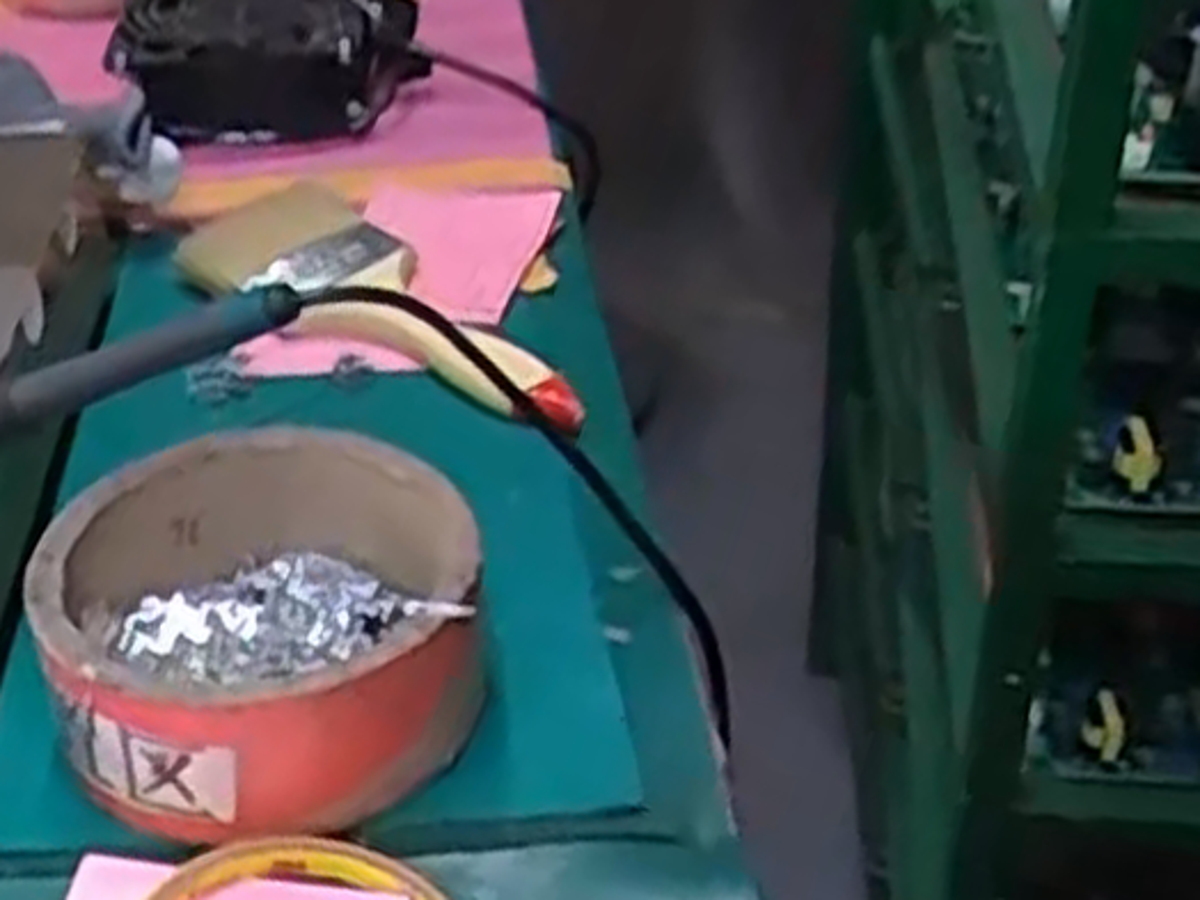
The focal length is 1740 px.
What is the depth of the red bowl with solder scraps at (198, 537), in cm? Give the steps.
Edges: (30, 628), (482, 631)
True size ≈ 12.7 cm
Size in the image = √((482 - 30)² + (631 - 628)²) = 452 px
Distance from the camera = focal length × true size / size in the image = 1740 × 12.7 / 452 = 48.9 cm
